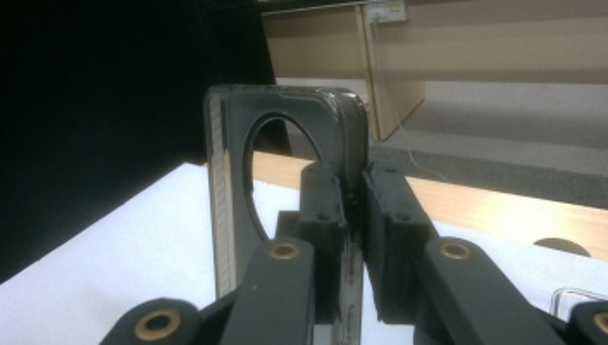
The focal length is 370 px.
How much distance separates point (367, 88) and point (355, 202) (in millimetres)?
1808

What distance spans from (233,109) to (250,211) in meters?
0.043

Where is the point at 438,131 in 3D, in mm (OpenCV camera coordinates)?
(705, -213, 1940)

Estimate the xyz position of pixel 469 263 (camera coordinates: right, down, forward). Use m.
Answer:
(0.029, 0.016, 0.065)

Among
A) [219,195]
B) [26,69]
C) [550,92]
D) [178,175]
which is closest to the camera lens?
[219,195]

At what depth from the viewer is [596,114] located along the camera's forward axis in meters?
1.790

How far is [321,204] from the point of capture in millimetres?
85

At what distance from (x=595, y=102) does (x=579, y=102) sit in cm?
6.7

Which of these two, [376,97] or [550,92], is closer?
[376,97]

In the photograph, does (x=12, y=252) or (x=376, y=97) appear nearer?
(x=12, y=252)

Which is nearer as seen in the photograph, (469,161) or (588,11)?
(588,11)

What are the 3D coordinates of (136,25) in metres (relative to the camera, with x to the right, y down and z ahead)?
(-0.576, -0.509, 1.289)

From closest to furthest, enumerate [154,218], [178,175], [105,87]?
[154,218], [178,175], [105,87]

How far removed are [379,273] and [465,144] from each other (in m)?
1.883

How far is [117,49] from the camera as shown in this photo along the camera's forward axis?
1.234 metres

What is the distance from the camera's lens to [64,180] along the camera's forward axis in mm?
1117

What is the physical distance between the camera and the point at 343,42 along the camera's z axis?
5.846 feet

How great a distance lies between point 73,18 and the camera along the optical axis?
1110 mm

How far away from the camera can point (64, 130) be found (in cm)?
110.5

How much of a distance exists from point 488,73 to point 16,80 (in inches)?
63.80

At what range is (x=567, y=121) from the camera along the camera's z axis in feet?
5.851

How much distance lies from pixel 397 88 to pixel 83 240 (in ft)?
5.719

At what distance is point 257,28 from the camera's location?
138.9cm
